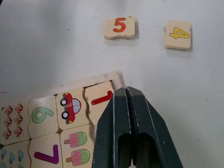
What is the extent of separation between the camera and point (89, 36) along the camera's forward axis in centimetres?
16.0

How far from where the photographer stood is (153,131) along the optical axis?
0.060m

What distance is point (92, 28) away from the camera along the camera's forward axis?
164mm

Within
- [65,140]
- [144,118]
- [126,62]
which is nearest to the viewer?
[144,118]

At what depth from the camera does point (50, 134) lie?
0.403ft

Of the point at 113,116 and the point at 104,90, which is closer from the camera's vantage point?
the point at 113,116

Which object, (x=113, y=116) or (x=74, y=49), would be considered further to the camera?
(x=74, y=49)

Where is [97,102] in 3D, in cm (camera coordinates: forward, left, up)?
(12.9, 1.3, -1.8)

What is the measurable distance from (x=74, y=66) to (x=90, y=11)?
78 millimetres

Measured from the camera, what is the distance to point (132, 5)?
6.75 inches

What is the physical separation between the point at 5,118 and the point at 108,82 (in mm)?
105

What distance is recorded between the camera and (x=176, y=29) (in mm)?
152

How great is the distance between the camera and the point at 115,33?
0.154 m

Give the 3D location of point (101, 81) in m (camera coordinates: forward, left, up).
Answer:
(0.139, 0.010, 0.001)

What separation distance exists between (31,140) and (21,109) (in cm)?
3.3

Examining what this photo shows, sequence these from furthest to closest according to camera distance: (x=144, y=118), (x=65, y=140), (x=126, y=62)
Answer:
(x=126, y=62) → (x=65, y=140) → (x=144, y=118)

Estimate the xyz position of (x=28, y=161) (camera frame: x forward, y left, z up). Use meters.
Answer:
(0.117, 0.071, -0.067)

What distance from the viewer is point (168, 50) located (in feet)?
0.483

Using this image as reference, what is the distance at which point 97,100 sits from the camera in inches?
5.11

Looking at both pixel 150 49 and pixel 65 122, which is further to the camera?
pixel 150 49

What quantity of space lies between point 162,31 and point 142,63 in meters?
0.048

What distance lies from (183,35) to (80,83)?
121 mm

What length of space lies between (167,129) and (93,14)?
0.527 ft
